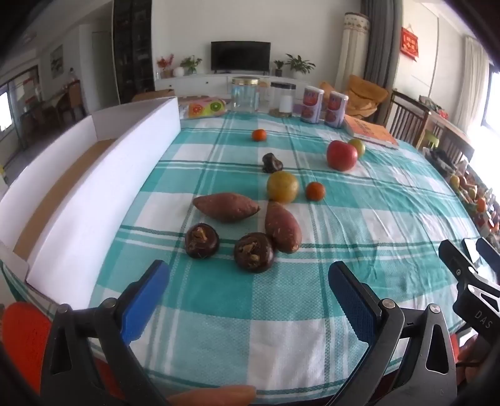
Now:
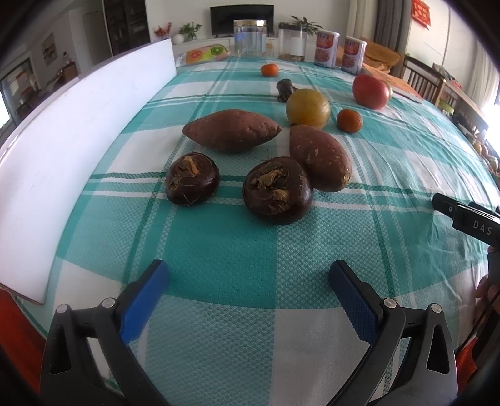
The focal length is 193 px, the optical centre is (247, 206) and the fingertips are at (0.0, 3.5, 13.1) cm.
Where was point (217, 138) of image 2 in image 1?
[217, 213]
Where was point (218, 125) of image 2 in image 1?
[218, 205]
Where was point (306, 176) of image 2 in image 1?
[271, 246]
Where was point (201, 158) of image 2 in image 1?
[208, 229]
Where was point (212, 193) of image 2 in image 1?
[215, 252]
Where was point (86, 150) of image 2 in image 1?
[117, 206]
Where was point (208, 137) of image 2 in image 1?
[211, 212]
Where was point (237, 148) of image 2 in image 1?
[231, 220]
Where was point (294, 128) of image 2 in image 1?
[270, 205]
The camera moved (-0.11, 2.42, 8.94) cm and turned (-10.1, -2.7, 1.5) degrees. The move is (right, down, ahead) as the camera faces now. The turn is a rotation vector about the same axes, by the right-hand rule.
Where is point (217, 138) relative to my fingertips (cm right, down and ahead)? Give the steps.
Same point in image 1: (217, 213)
Lens distortion: too large to triangulate
Depth by eye ~ 15.3 cm
Right of the camera ~ -2.5 cm
Down from the camera ~ -5.7 cm
Offset = (right, down, depth) - fingertips = (-2.5, -5.7, 15.3) - (0.0, 3.5, 13.1) = (-2.5, -9.2, 2.2) cm
Between the fingers? no
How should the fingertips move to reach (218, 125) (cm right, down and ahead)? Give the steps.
Same point in image 1: (218, 205)
Lens distortion: too large to triangulate
Depth by eye ~ 14.9 cm
Right of the camera ~ -2.4 cm
Down from the camera ~ -6.7 cm
Offset = (right, down, depth) - fingertips = (-2.4, -6.7, 14.9) - (0.0, 3.5, 13.1) = (-2.4, -10.2, 1.8) cm
Between the fingers? no
